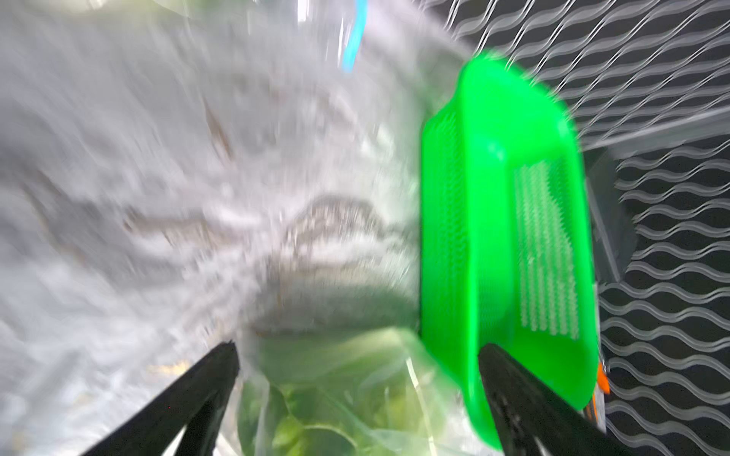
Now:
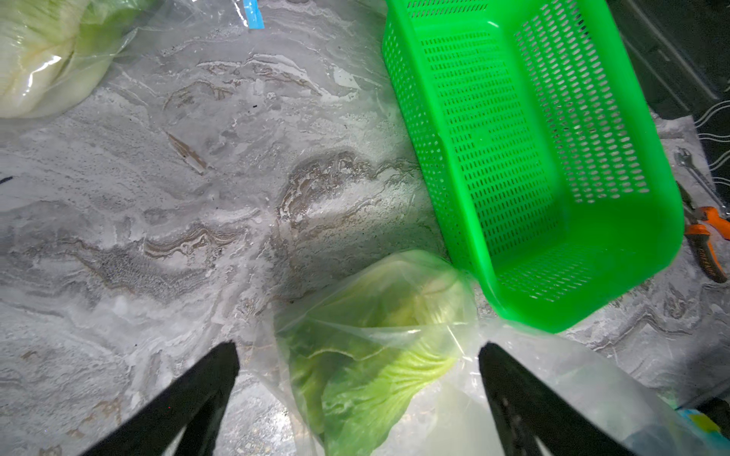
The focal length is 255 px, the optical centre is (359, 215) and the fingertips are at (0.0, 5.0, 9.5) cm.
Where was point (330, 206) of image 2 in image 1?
[335, 250]
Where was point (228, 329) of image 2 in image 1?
[182, 347]
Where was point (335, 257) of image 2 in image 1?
[323, 304]
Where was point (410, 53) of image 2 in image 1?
[464, 154]
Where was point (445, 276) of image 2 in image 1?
[433, 370]
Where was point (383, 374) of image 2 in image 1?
out of view
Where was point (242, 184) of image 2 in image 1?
[261, 192]
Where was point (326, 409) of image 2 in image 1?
out of view
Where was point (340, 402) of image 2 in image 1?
out of view
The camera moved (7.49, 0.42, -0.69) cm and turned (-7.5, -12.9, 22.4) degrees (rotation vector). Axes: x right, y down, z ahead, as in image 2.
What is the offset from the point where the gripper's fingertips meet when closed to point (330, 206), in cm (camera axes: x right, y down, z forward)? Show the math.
Same point in image 1: (335, 250)
Lens distortion: small
Corrected for the turn = (335, 250) rotated by (7.5, 12.9, -22.4) degrees = (400, 213)
Disparity in x = 400 - 330 = 70 px
Pixels from centre = 400 - 359 = 41 px
Depth = (focal length × move right - pixels from centre × move ahead) / disparity = (255 × 7.49 - 41 × (-0.69)) / 70 = (1909.95 - (-28.29)) / 70 = 1938.24 / 70 = 27.7 cm
Right of the camera = (x - centre x) × depth / focal length = (330 - 359) × 27.7 / 255 = -3.2 cm
Down from the camera = (y - centre y) × depth / focal length = (206 - 215) × 27.7 / 255 = -1.0 cm
Offset = (right, down, depth) - fingertips = (-3.2, -1.0, 27.7) - (0.0, 5.0, 9.5) = (-3.2, -6.0, 18.2) cm
Between the fingers? no
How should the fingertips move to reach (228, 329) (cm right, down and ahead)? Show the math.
Same point in image 1: (182, 347)
Lens distortion: small
Corrected for the turn = (182, 347) rotated by (7.5, 12.9, -22.4) degrees = (309, 336)
Disparity in x = 309 - 228 = 81 px
Pixels from centre = 309 - 359 = -50 px
Depth = (focal length × move right - pixels from centre × move ahead) / disparity = (255 × 7.49 - (-50) × (-0.69)) / 81 = (1909.95 - 34.5) / 81 = 1875.45 / 81 = 23.2 cm
Right of the camera ≈ -11.9 cm
Down from the camera ≈ 9.7 cm
Offset = (right, down, depth) - fingertips = (-11.9, 9.7, 23.2) - (0.0, 5.0, 9.5) = (-11.9, 4.7, 13.7) cm
Between the fingers? no
